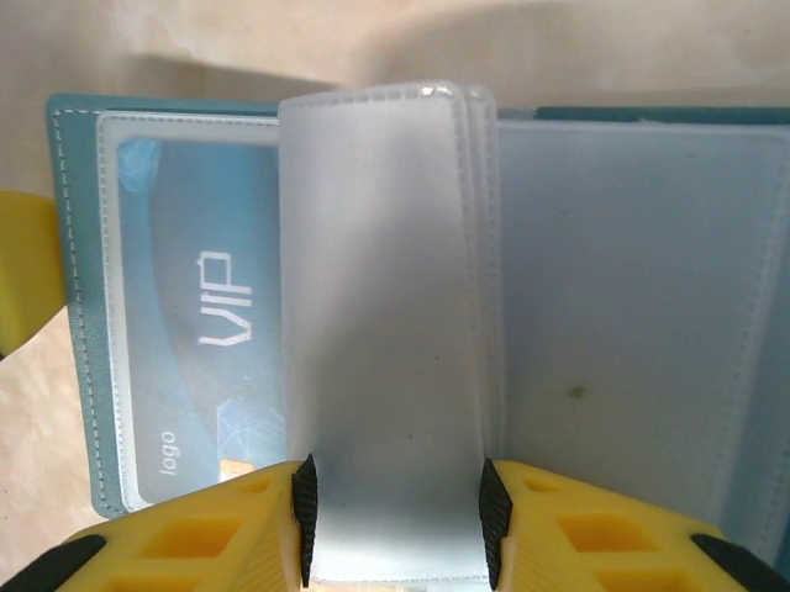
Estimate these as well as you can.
Reaching the blue credit card means the fingers travel 4.1 centimeters left, 4.6 centimeters up and 2.8 centimeters forward.
